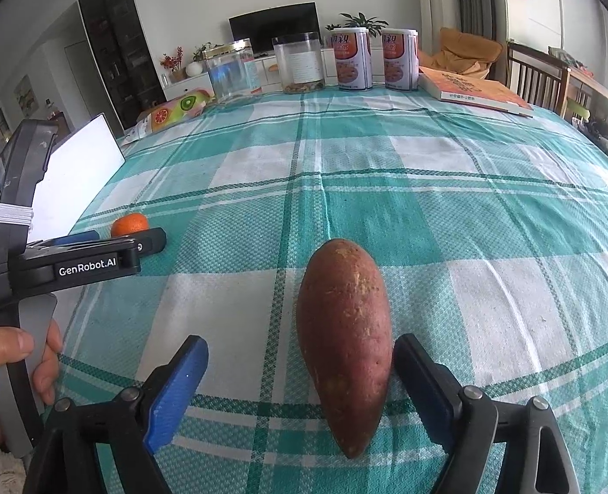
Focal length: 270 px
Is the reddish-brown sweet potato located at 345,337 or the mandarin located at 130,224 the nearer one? The reddish-brown sweet potato.
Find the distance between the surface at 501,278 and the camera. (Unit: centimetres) ~12.6 cm.
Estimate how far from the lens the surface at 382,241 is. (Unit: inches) ~6.3 in.
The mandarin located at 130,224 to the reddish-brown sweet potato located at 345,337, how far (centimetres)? ~18.8 cm.
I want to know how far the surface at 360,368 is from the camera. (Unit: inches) ~3.2 in.
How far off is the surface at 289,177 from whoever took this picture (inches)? ~8.7 in.
